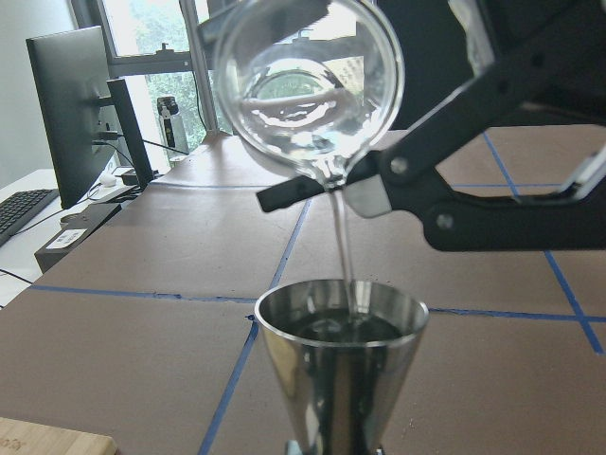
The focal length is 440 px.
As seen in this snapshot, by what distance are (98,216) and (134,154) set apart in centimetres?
19.2

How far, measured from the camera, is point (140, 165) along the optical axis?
44.22 inches

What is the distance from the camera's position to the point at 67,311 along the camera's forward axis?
63.8 centimetres

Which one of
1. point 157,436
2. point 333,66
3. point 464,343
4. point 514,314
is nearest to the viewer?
point 333,66

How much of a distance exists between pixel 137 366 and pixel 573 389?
0.481 meters

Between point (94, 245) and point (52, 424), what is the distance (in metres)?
0.407

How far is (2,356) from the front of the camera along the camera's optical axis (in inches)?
22.21

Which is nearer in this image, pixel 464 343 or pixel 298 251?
pixel 464 343

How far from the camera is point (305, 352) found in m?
0.173

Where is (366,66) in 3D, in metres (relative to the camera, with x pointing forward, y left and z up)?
(0.141, -0.020, 0.052)

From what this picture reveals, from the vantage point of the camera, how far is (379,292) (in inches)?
8.71

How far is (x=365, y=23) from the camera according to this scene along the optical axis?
136mm

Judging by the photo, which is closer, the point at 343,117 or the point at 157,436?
the point at 343,117

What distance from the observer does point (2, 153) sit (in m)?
2.085

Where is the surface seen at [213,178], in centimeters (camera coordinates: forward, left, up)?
(106.5, 21.8, 12.4)

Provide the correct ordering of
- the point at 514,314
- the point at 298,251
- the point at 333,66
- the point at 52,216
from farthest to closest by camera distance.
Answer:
the point at 52,216 → the point at 298,251 → the point at 514,314 → the point at 333,66

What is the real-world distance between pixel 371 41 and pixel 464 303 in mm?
503

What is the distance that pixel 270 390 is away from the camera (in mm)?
480

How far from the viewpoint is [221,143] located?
1316mm

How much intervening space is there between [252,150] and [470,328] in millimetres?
465

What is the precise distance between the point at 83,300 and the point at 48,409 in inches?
8.20

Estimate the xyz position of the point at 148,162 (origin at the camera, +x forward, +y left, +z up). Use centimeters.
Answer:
(112.7, 39.7, 17.2)

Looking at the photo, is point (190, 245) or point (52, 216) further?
point (52, 216)
